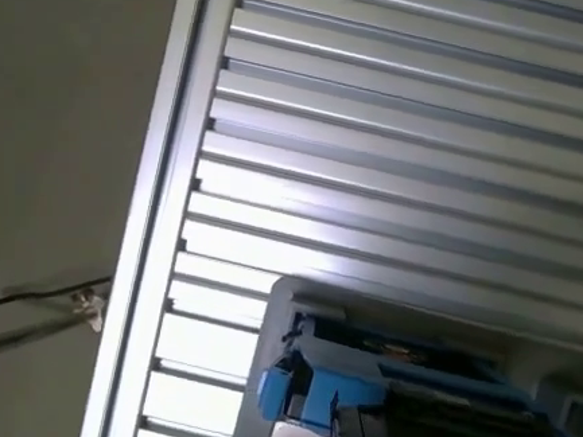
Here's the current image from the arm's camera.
**Question:** Using depth, how far is pixel (296, 250) from the disk located at (424, 387)?
A) 9 centimeters
B) 3 centimeters
C) 6 centimeters
D) 15 centimeters
**Answer:** D

**Question:** What's the depth of pixel (271, 248) in this frame?
A) 65 centimeters
B) 9 centimeters
C) 18 centimeters
D) 34 centimeters
**Answer:** D

**Question:** Is pixel (120, 365) or is the disk located at (424, 387) the farther one from the camera?
A) pixel (120, 365)
B) the disk located at (424, 387)
**Answer:** A

**Question:** Camera distance of pixel (296, 250)?
A) 34 centimeters
B) 69 centimeters
C) 16 centimeters
D) 142 centimeters
**Answer:** A

